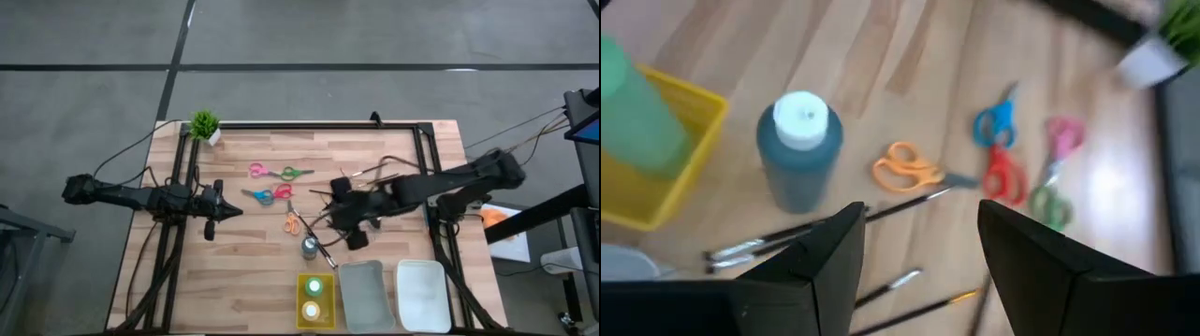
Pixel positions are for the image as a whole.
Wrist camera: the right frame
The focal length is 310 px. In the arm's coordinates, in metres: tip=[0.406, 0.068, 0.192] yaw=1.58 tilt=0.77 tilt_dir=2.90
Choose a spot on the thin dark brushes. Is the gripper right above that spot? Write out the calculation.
Thin dark brushes: pixel (787, 231)
Going straight down, the gripper lands at: (860, 264)
Gap right in the image ≈ -0.070 m
Gap up in the image ≈ 0.026 m
Image right, in the arm's axes = (cos(yaw), sin(yaw)) = (cos(1.58), sin(1.58)) = (-0.009, 1.000)
Image up, in the arm's axes = (-sin(yaw), cos(yaw)) = (-1.000, -0.009)
Move = gap right × image right + gap up × image up = -0.070 × (-0.009, 1.000) + 0.026 × (-1.000, -0.009) = (-0.025, -0.070) m
New position = tip + move = (0.406, 0.068) + (-0.025, -0.070) = (0.381, -0.002) m
Distance to move = √((-0.025)² + (-0.070)²) = 0.074 m
Lined up (within 0.02 m)? 0.074 ≥ 0.02, so no
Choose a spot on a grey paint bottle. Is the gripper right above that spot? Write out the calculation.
Grey paint bottle: pixel (799, 150)
Going straight down, the gripper lands at: (860, 264)
Gap right in the image ≈ -0.055 m
Gap up in the image ≈ 0.048 m
Image right, in the arm's axes = (cos(yaw), sin(yaw)) = (cos(1.58), sin(1.58)) = (-0.009, 1.000)
Image up, in the arm's axes = (-sin(yaw), cos(yaw)) = (-1.000, -0.009)
Move = gap right × image right + gap up × image up = -0.055 × (-0.009, 1.000) + 0.048 × (-1.000, -0.009) = (-0.048, -0.055) m
New position = tip + move = (0.406, 0.068) + (-0.048, -0.055) = (0.358, 0.013) m
Distance to move = √((-0.048)² + (-0.055)²) = 0.073 m
Lined up (within 0.02 m)? 0.073 ≥ 0.02, so no
